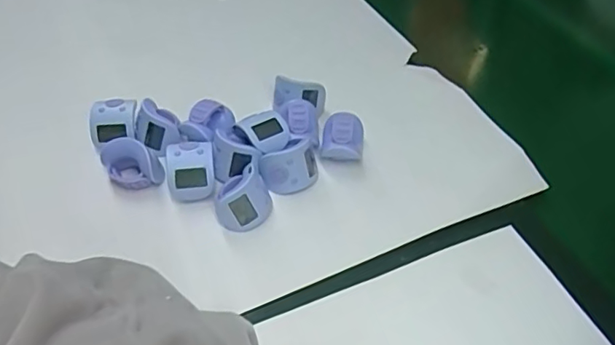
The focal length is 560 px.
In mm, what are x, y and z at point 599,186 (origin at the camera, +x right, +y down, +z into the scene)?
(1016, 49, 1949)

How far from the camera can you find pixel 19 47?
2.972 ft

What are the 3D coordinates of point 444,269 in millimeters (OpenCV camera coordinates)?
(83, 59, 342)

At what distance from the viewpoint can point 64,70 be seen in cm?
95.1

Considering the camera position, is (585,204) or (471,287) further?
(585,204)

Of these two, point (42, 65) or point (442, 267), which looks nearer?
point (442, 267)

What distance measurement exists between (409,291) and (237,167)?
139mm

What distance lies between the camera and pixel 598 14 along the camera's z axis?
1637 mm

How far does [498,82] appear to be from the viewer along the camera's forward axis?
1957 mm

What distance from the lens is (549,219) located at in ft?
6.758

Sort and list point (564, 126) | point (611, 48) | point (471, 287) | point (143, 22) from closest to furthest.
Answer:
point (471, 287) → point (143, 22) → point (611, 48) → point (564, 126)

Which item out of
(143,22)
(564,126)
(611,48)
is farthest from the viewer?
(564,126)

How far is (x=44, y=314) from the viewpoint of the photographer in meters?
0.245

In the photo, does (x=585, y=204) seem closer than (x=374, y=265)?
No

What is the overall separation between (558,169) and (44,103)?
1.697m

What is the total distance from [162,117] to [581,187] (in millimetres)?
1904

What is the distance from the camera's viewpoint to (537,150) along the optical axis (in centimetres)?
200.3

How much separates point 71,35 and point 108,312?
2.393 ft

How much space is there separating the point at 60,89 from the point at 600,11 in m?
1.478

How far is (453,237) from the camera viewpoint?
0.356 meters

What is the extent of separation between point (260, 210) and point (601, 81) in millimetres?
1724

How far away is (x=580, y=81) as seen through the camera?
1.791m

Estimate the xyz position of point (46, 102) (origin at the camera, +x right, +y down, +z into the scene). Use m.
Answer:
(-0.468, -0.125, 1.003)
